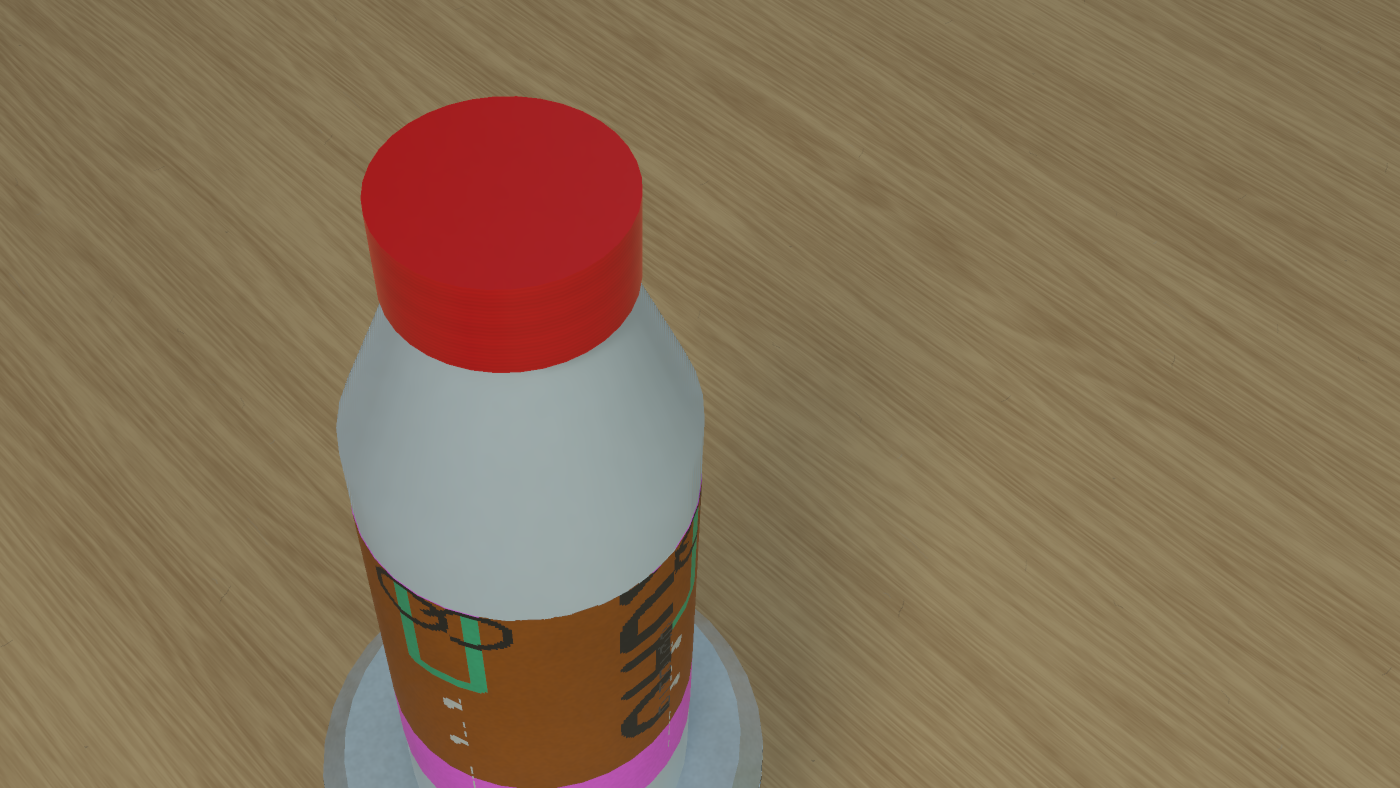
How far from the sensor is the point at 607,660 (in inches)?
8.19

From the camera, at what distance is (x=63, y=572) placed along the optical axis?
542 mm

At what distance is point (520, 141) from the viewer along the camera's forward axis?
0.576ft

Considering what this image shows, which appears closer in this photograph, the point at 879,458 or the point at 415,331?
the point at 415,331

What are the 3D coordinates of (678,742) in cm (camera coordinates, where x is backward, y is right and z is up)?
(-25.0, -0.3, -5.4)

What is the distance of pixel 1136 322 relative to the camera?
63.1cm

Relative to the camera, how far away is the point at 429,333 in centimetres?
16.9

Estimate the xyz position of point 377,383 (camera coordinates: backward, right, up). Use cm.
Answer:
(-18.4, -3.7, 0.1)

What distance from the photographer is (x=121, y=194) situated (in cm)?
65.9

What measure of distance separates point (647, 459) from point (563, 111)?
0.135ft

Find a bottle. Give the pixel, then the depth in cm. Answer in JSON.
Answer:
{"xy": [524, 455], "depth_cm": 17.9}

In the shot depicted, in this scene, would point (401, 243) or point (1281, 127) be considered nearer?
point (401, 243)

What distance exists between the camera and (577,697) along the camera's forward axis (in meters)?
0.212

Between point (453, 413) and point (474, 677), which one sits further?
point (474, 677)

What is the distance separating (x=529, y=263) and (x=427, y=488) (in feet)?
0.111

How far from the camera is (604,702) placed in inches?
8.51
